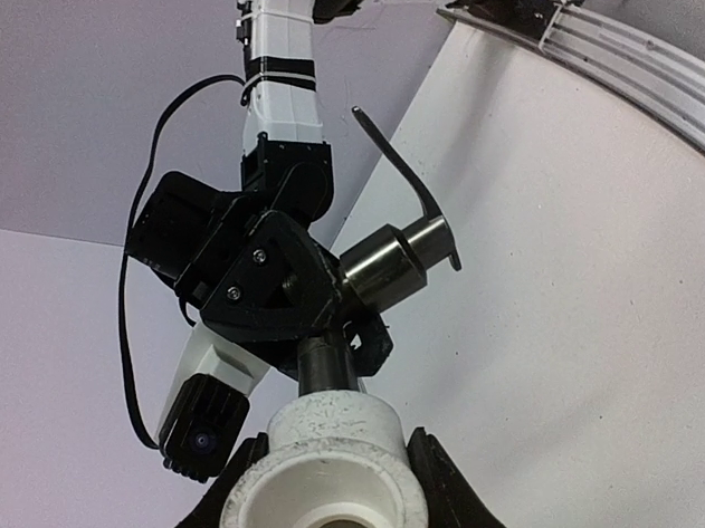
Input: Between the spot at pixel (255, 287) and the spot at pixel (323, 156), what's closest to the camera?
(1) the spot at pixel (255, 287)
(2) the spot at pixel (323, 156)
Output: (1) the spot at pixel (255, 287)
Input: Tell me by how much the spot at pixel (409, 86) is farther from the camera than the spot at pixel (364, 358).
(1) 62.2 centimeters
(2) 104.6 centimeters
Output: (1) 62.2 centimeters
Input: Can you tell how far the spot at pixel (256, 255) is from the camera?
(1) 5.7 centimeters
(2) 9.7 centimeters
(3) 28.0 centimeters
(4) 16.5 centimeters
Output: (4) 16.5 centimeters
